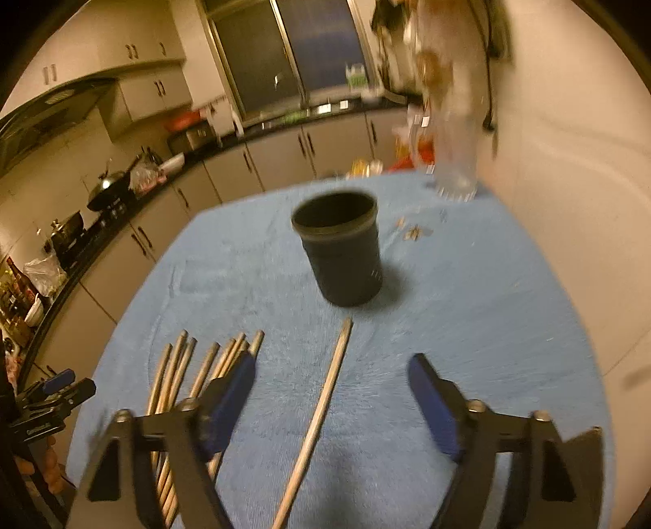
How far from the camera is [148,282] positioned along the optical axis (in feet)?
1.357

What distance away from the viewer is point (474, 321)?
0.698 ft

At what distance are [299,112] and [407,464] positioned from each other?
1952 millimetres

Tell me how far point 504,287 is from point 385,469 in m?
0.220

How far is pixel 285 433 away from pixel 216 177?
169.3 centimetres

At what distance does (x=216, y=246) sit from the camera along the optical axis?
432 millimetres

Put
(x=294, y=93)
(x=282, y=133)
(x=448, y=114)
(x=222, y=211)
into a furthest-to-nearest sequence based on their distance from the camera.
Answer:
(x=294, y=93) > (x=282, y=133) > (x=222, y=211) > (x=448, y=114)

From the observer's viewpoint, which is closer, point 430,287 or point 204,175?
point 430,287

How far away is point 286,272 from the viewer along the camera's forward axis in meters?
0.327

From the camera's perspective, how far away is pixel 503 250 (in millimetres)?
266

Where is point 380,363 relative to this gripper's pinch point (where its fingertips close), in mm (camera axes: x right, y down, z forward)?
(44, 31, 80)

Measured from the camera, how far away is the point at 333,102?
1.433 m

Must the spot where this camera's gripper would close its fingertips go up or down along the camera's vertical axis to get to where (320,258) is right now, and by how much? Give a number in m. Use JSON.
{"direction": "up", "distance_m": 0.062}

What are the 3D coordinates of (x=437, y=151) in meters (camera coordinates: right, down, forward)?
(0.179, -0.225, 0.344)

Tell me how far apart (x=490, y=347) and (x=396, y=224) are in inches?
8.80

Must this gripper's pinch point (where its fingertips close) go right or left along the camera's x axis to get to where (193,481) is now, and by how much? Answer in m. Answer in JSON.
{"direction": "left", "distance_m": 0.036}

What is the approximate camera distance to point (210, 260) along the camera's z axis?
401mm

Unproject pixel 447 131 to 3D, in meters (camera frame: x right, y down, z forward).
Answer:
(0.181, -0.239, 0.299)

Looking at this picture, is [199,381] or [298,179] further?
[298,179]

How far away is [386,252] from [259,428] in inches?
9.77

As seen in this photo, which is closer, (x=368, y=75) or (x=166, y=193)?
(x=166, y=193)

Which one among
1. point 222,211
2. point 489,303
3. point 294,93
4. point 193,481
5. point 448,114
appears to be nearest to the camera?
point 193,481

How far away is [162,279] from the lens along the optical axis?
0.404 metres

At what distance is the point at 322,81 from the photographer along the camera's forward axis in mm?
1427

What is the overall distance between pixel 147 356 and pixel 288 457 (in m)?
0.248

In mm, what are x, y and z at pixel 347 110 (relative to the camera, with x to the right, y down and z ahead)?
(99, -962, 1115)

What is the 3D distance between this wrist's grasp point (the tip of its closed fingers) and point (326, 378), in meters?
0.093
